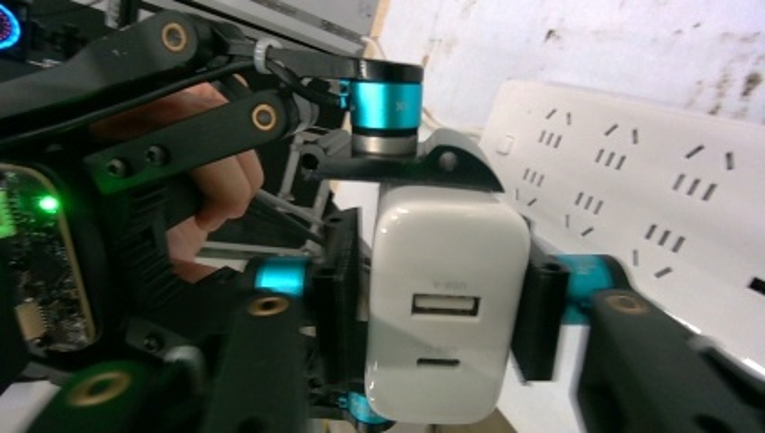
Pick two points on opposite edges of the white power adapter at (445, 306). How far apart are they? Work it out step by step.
Physical size ≈ 3.6 cm
Opposite edges: (371, 299), (515, 313)
Apparent size = √((515 − 371)² + (313 − 299)²) = 145 px
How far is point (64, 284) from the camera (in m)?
0.073
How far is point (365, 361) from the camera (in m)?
0.103
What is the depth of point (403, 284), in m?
0.092
